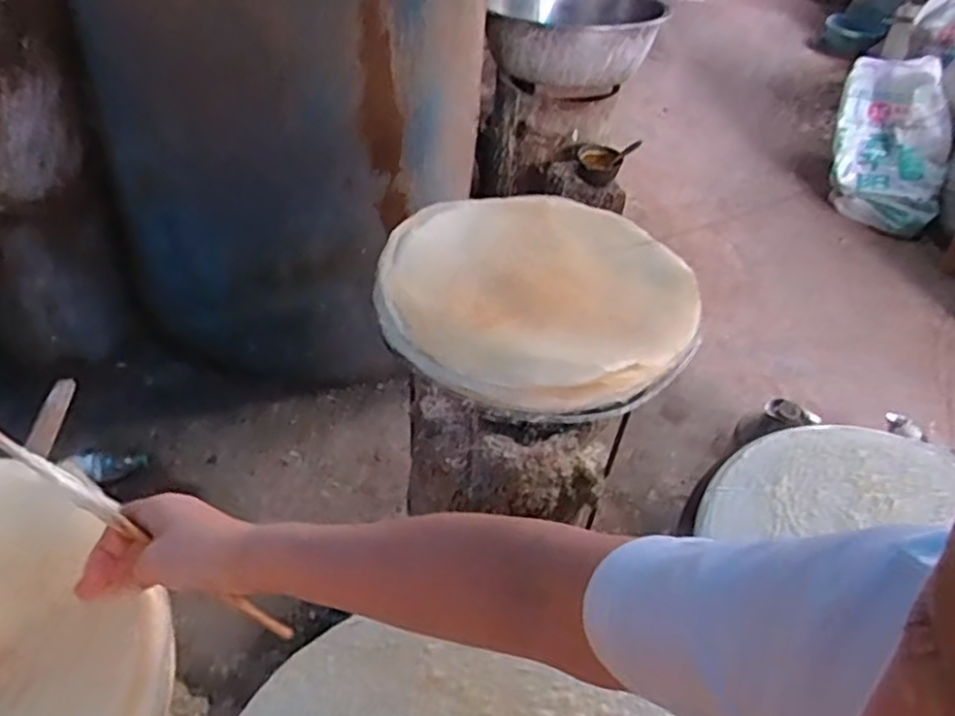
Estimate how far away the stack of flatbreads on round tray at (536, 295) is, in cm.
85.5
